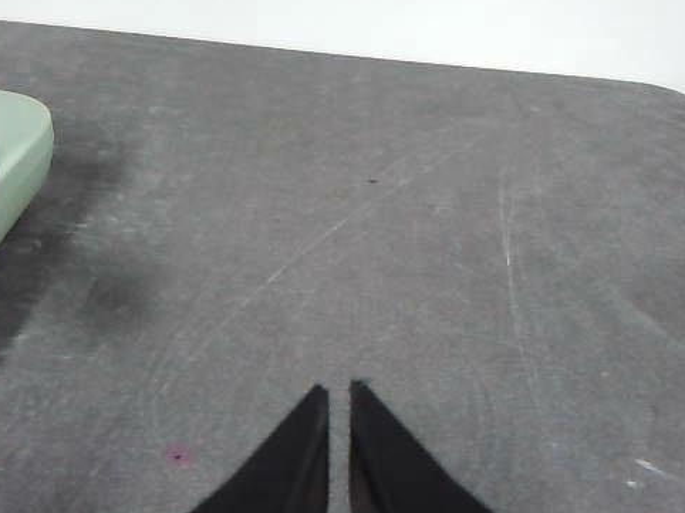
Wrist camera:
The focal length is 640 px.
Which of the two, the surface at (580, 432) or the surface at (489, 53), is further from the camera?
The surface at (489, 53) is the farther one.
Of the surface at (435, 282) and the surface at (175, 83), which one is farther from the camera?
That would be the surface at (175, 83).
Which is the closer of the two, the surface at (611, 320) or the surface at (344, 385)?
The surface at (344, 385) is closer.
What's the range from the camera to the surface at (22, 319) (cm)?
Close to 30 cm.
